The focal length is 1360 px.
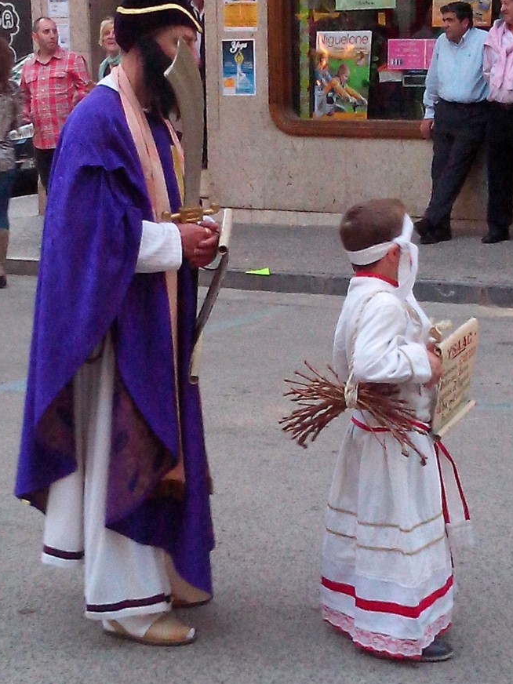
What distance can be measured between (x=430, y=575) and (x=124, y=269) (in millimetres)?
1196

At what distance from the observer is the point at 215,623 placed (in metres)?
4.20

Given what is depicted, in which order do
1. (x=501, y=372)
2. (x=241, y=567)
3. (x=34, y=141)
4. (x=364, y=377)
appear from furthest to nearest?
(x=34, y=141)
(x=501, y=372)
(x=241, y=567)
(x=364, y=377)

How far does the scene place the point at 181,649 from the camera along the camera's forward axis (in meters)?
3.99

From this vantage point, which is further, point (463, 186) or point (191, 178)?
point (463, 186)

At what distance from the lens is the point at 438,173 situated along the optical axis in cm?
1128

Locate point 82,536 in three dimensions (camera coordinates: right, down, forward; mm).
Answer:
(-499, 560, 3894)

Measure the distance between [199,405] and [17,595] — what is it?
1076 mm

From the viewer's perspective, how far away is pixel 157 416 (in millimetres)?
3760

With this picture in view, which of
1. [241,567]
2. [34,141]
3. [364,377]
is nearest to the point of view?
[364,377]

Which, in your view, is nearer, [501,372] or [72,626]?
[72,626]

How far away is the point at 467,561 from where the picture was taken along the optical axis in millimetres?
4697

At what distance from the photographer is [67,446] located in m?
3.82

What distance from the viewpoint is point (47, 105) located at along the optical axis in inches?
446

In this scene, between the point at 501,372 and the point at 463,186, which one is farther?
the point at 463,186

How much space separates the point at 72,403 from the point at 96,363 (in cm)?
13

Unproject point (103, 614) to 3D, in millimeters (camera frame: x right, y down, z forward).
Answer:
(-435, 777, 3868)

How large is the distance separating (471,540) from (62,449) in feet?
4.05

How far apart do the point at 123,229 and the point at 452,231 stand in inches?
329

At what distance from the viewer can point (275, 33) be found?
1249 cm

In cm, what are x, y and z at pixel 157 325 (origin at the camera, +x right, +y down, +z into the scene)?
(-28, -5, 378)

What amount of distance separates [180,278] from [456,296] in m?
5.89

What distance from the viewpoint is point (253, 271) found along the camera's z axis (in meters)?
10.4
